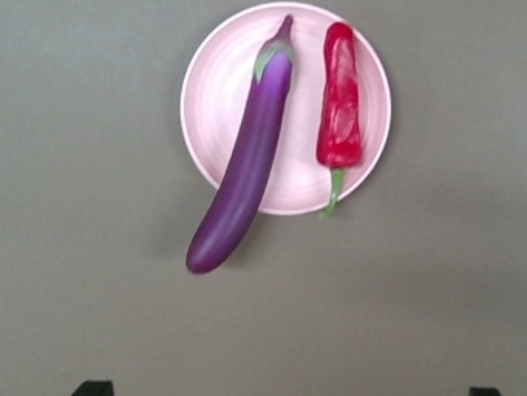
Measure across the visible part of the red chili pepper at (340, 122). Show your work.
Real size ≈ 15.7 cm
Edge pixels: (340, 22), (340, 192)
Apparent size = 192 − 22 = 170 px
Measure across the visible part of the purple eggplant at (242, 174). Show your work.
Real size ≈ 22.2 cm
Edge pixels: (208, 271), (290, 42)
Apparent size = √((290 − 208)² + (271 − 42)²) = 243 px
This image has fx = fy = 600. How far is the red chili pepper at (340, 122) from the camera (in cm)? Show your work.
Distance from the camera = focal length × real size / apparent size = 600 × 15.7 / 170 = 55.4 cm
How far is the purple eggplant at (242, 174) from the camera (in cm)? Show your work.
Distance from the camera = focal length × real size / apparent size = 600 × 22.2 / 243 = 54.8 cm
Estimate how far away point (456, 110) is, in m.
0.594
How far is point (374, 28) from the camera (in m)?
0.582
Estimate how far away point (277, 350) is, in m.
0.620
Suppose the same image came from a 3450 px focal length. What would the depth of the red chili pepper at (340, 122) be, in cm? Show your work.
Distance from the camera = focal length × real size / apparent size = 3450 × 15.7 / 170 = 318.6 cm
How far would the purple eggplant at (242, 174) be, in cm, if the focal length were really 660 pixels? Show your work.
Distance from the camera = focal length × real size / apparent size = 660 × 22.2 / 243 = 60.3 cm
